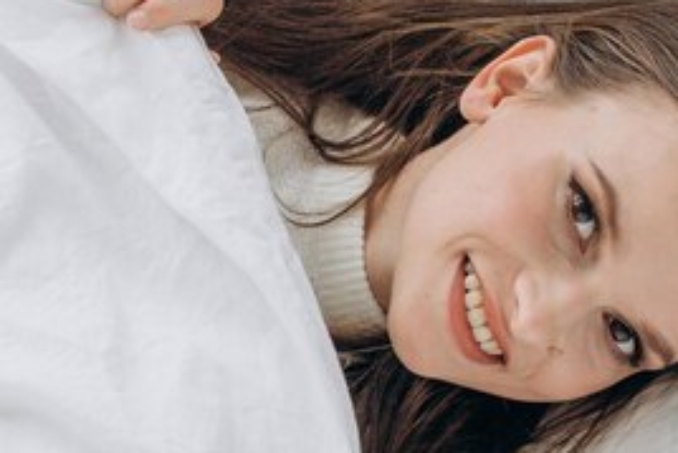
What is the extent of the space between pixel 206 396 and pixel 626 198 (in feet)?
0.87

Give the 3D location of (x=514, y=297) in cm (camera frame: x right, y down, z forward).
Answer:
(10, 4, 87)

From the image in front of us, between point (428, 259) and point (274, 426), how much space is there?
0.14 metres

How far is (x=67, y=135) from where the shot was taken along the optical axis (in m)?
0.92

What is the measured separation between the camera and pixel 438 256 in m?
0.89

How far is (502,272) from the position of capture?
0.87m

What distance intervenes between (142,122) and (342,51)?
21 cm

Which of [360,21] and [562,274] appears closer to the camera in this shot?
[562,274]

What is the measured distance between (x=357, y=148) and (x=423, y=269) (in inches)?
6.8

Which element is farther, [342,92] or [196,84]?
[342,92]

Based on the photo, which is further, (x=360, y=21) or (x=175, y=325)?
(x=360, y=21)

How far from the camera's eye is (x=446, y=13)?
1.04 m

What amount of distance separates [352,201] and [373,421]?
5.9 inches

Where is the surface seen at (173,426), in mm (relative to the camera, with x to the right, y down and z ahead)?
(-90, 108, 812)

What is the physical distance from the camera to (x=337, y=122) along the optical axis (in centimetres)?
107

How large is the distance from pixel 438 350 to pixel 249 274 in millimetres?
128

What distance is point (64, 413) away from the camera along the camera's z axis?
0.81 m

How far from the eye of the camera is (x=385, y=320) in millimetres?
1005

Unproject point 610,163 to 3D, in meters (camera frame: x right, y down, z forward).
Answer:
(0.16, -0.04, 0.88)

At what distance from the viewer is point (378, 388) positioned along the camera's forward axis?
1016 millimetres

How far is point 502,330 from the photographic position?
877mm
